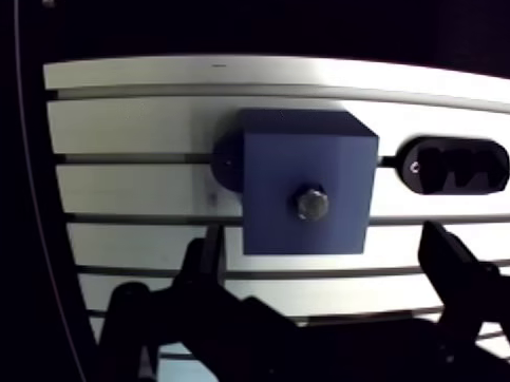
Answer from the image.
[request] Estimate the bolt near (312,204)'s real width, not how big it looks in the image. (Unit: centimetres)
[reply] 1.8 cm
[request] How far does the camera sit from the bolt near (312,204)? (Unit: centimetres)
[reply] 22.0 cm
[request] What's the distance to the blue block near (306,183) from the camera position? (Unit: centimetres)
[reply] 22.3 cm
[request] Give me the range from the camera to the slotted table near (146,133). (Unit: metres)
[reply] 0.281 m
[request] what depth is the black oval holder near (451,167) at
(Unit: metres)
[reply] 0.262 m
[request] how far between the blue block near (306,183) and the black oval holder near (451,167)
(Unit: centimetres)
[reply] 11.8 cm
